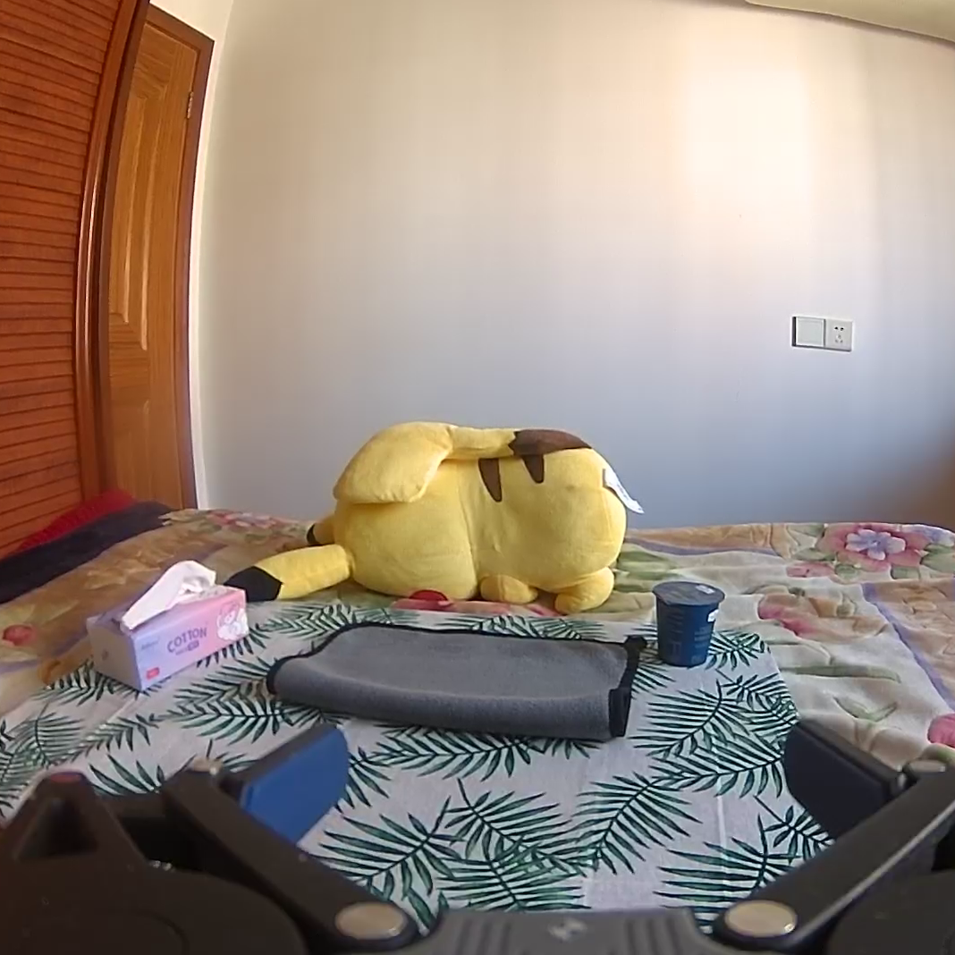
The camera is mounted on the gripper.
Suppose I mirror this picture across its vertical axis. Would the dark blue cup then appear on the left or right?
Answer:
Left
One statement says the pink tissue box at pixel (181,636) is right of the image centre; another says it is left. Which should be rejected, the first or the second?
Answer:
The first
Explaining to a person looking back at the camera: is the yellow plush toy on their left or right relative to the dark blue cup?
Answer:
Right
